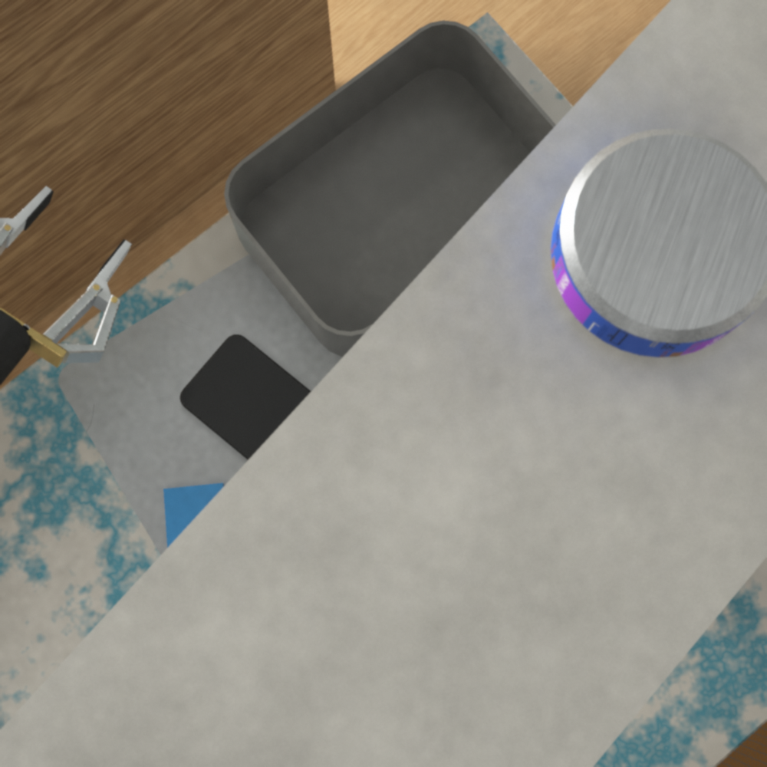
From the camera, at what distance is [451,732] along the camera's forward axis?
1.469 feet

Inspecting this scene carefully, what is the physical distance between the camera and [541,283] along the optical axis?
18.88 inches

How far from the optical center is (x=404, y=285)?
1.013 meters

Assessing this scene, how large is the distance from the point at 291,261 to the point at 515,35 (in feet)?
2.923

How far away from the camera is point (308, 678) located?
451 mm

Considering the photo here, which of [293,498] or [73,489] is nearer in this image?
[293,498]

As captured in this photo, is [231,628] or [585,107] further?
[585,107]

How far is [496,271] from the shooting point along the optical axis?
48.1cm

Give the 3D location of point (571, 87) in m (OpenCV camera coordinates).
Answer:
(0.277, -0.436, 1.743)

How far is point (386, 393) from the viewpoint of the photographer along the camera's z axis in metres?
0.471

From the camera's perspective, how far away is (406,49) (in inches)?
38.54

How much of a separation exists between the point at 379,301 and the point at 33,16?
42.0cm

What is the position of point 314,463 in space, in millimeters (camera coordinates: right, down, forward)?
(-27, 32, 466)

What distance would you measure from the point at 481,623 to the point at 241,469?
0.111 m

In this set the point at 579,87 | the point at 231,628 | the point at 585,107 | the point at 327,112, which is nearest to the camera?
the point at 231,628

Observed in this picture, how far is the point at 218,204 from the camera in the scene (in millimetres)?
1710

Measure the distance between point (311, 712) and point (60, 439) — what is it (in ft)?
1.972
